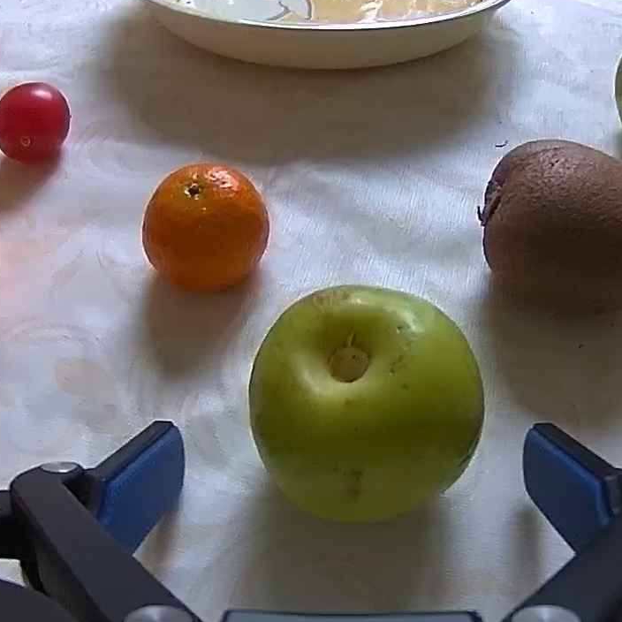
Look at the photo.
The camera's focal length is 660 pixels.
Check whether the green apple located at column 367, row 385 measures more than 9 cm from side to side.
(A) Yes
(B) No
B
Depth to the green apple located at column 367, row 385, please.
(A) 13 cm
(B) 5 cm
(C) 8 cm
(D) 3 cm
A
